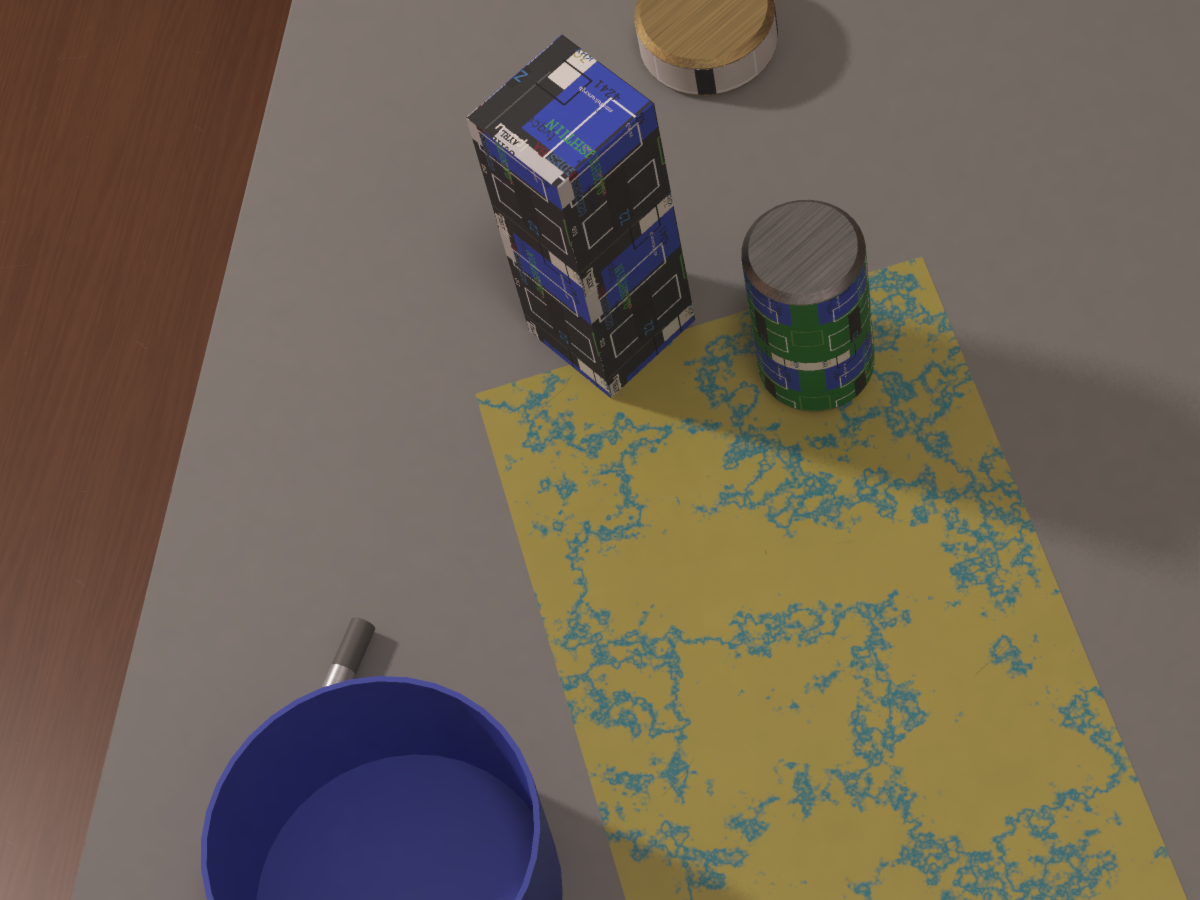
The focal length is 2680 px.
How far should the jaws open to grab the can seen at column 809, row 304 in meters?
Approx. 0.06 meters
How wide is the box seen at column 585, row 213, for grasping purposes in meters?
Approx. 0.10 meters
